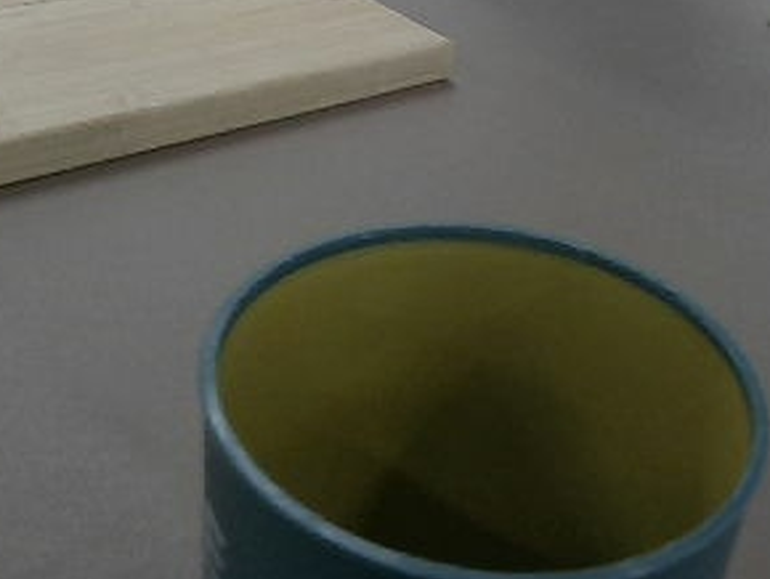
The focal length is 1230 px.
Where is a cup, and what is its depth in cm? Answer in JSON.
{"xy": [484, 442], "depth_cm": 22.1}
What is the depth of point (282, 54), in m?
0.483
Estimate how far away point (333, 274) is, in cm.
20.1
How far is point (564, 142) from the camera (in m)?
0.478
